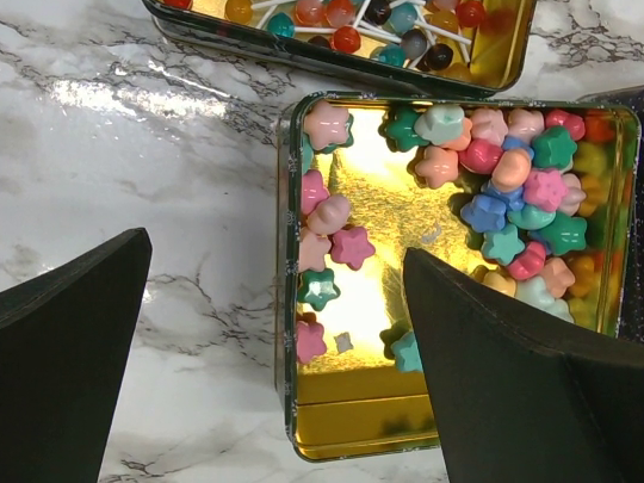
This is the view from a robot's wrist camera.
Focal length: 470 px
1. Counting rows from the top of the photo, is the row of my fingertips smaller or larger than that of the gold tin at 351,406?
smaller
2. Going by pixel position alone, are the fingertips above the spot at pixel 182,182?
no
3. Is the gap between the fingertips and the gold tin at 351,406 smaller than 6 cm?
no
